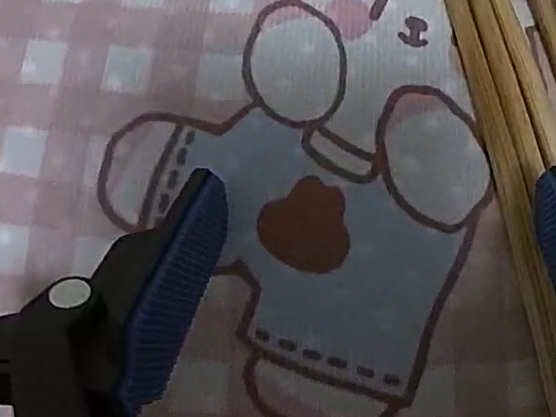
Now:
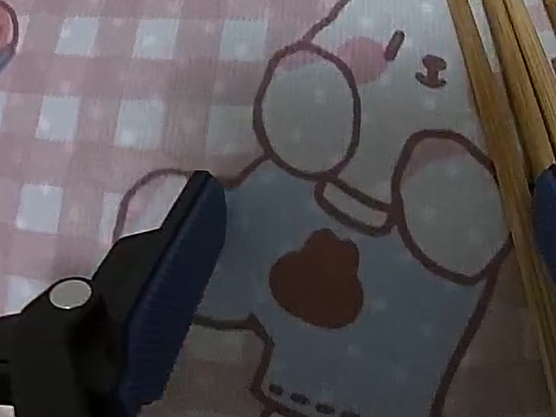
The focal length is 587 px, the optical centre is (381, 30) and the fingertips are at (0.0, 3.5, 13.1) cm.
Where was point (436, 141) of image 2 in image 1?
[418, 96]
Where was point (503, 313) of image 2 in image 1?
[484, 262]
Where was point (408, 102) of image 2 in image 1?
[391, 59]
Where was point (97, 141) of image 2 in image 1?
[83, 86]
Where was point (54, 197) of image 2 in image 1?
[37, 141]
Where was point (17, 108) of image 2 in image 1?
[0, 52]
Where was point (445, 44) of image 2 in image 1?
[426, 8]
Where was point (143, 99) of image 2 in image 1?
[132, 46]
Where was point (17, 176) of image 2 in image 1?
out of view
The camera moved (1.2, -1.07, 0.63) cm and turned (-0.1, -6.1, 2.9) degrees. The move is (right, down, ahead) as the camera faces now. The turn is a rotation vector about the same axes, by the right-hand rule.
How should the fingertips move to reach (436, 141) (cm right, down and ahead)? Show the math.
Same point in image 1: (418, 96)
Lens distortion: small
With the camera's turn undone = (418, 96) rotated by (0.1, 6.1, -2.9) degrees = (485, 92)
Parallax in x = 485 - 436 = 49 px
Pixels from centre = 485 - 381 = 104 px
Depth = (focal length × move right - pixels from centre × move ahead) / parallax = (587 × 1.2 - 104 × 0.63) / 49 = (704.4 - 65.52) / 49 = 638.88 / 49 = 13.0 cm
Right of the camera = (x - centre x) × depth / focal length = (436 - 381) × 13.0 / 587 = 1.2 cm
Down from the camera = (y - centre y) × depth / focal length = (141 - 30) × 13.0 / 587 = 2.5 cm
Offset = (right, down, depth) - fingertips = (1.2, 2.5, 13.0) - (0.0, 3.5, 13.1) = (1.2, -1.0, -0.1) cm
Between the fingers? yes
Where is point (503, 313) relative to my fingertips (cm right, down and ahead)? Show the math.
Same point in image 1: (484, 262)
Lens distortion: too large to triangulate
Estimated depth ≈ 11.4 cm
Right of the camera ≈ 2.6 cm
Down from the camera ≈ 6.1 cm
Offset = (right, down, depth) - fingertips = (2.6, 6.1, 11.4) - (0.0, 3.5, 13.1) = (2.6, 2.6, -1.7) cm
Between the fingers? no
